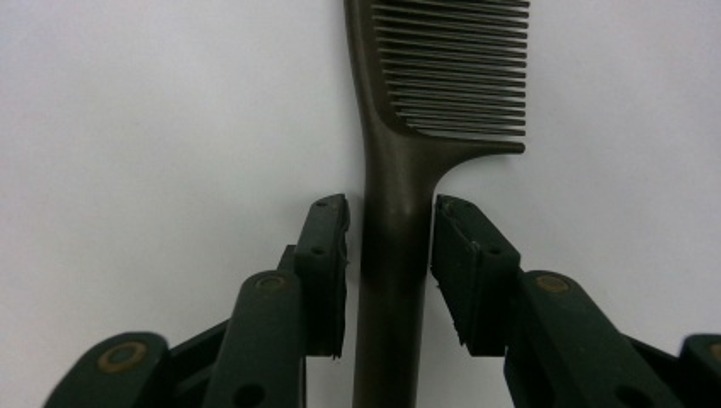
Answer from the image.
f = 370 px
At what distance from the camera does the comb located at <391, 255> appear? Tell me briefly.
Seen from the camera, the comb located at <391, 255> lies at a depth of 3.4 inches.
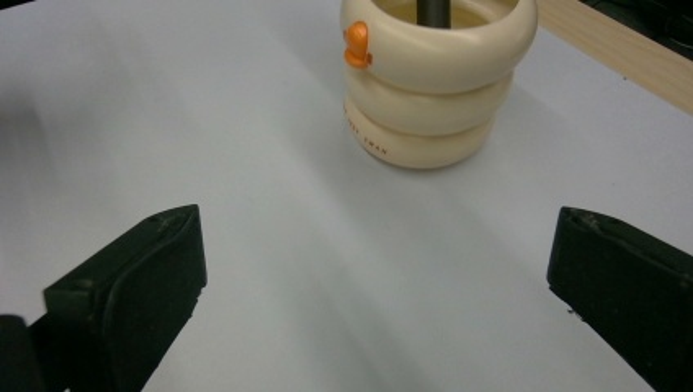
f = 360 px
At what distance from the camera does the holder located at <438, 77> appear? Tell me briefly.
Seen from the camera, the holder located at <438, 77> lies at a depth of 6.6 inches.
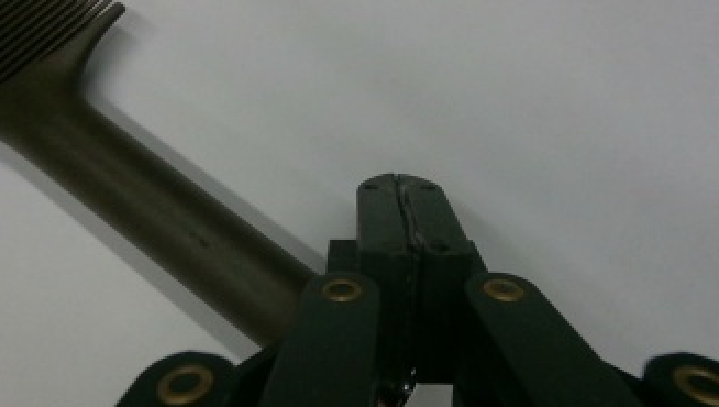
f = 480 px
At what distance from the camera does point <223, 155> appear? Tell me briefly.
Seen from the camera, point <223, 155> lies at a depth of 4.7 inches.
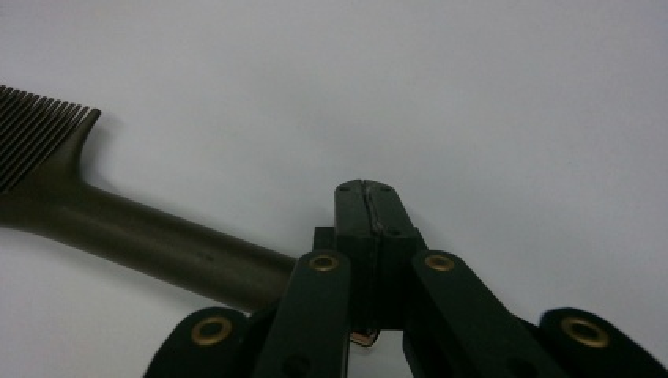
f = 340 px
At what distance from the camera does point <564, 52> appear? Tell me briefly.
Seen from the camera, point <564, 52> lies at a depth of 6.3 inches.
